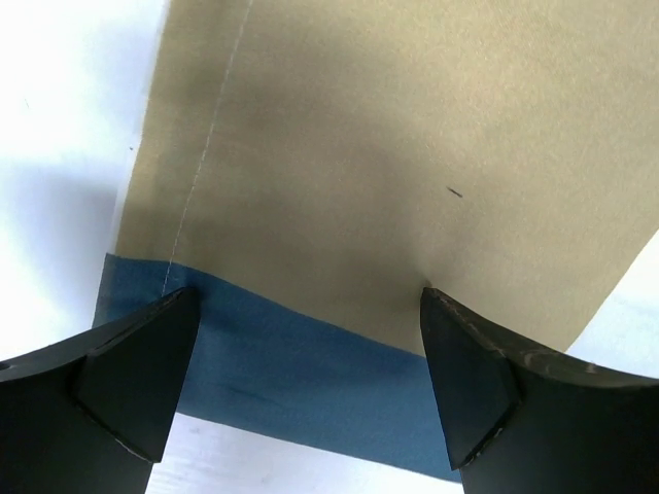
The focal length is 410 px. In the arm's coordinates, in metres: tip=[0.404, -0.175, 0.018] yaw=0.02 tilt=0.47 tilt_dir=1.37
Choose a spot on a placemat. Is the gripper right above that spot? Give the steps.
Placemat: at (391, 154)
Where the gripper would land: (306, 294)
Offset right in the image ≈ 0.028 m
Offset up in the image ≈ 0.051 m
Image right, in the arm's axes = (cos(yaw), sin(yaw)) = (cos(0.02), sin(0.02)) = (1.000, 0.020)
Image up, in the arm's axes = (-sin(yaw), cos(yaw)) = (-0.020, 1.000)
Move = offset right × image right + offset up × image up = 0.028 × (1.000, 0.020) + 0.051 × (-0.020, 1.000) = (0.027, 0.052) m
Target = tip + move = (0.404, -0.175) + (0.027, 0.052) = (0.431, -0.123) m
Distance to move = √(0.027² + 0.052²) = 0.059 m
Lined up (within 0.02 m)? 0.059 ≥ 0.02, so no
